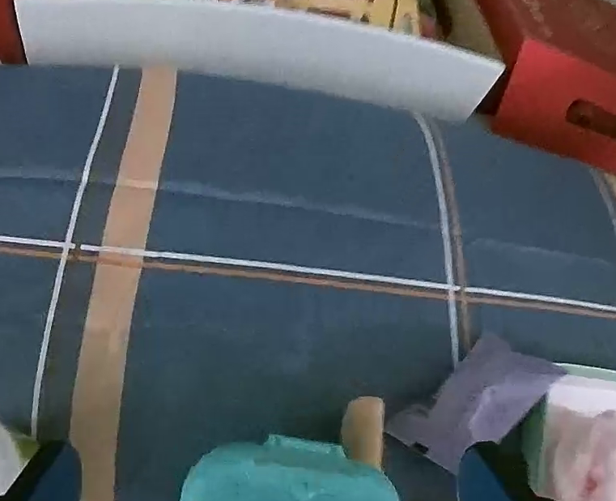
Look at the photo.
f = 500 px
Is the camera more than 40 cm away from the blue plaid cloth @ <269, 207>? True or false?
False.
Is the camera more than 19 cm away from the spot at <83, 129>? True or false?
True.
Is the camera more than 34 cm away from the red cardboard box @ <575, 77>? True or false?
True.
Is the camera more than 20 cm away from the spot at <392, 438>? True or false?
True.
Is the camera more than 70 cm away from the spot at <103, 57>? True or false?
False.
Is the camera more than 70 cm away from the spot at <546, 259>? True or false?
False.
